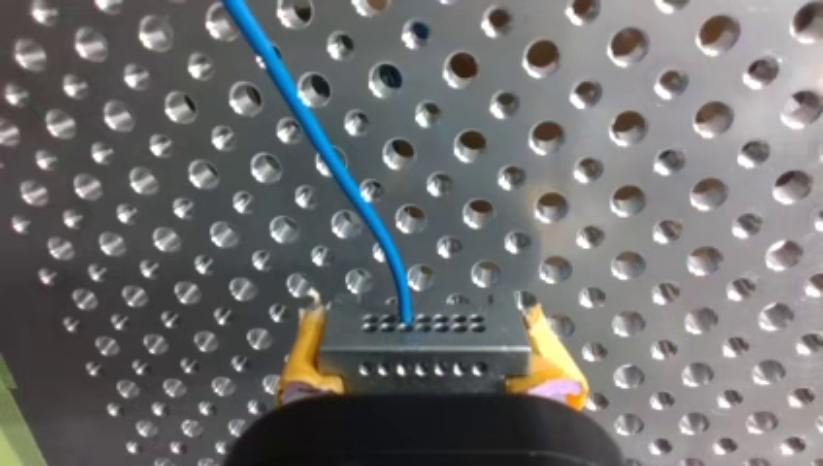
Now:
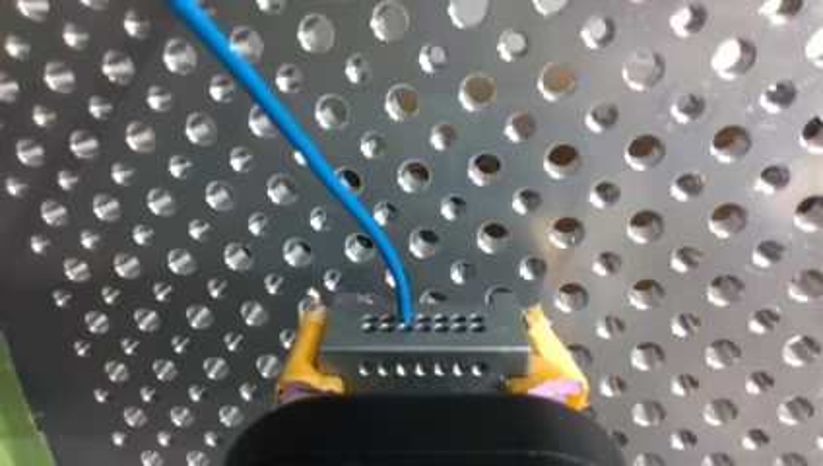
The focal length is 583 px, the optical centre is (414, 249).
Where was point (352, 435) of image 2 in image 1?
on the gripper
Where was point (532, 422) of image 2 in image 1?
on the gripper
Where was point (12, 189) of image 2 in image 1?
out of view
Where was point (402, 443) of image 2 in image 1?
on the gripper
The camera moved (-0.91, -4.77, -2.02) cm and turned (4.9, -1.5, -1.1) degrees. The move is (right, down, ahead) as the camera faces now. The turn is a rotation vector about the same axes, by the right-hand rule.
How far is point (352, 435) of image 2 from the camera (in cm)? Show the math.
Match in image 1: it moves with the camera, so can't triangulate
Depth by eye ≈ 7.8 cm
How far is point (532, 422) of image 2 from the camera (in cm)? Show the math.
Match in image 1: it moves with the camera, so can't triangulate
Depth by eye ≈ 7.8 cm
